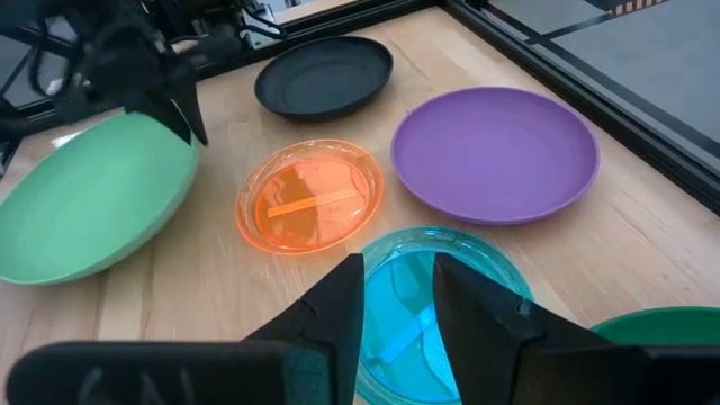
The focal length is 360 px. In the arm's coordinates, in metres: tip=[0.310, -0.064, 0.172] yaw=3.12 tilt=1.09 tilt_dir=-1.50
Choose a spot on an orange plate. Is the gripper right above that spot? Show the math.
Orange plate: at (308, 201)
Spot straight below the gripper: below the image
Gap right in the image ≈ -0.100 m
Gap up in the image ≈ 0.199 m
Image right, in the arm's axes = (cos(yaw), sin(yaw)) = (cos(3.12), sin(3.12)) = (-1.000, 0.022)
Image up, in the arm's axes = (-sin(yaw), cos(yaw)) = (-0.022, -1.000)
Move = gap right * image right + gap up * image up = -0.100 * (-1.000, 0.022) + 0.199 * (-0.022, -1.000) = (0.096, -0.201) m
Goal = tip + move = (0.310, -0.064) + (0.096, -0.201) = (0.406, -0.265) m
Length of the move = sqrt(0.096^2 + (-0.201)^2) = 0.223 m
Lined up (within 0.02 m)? 0.223 >= 0.02, so no
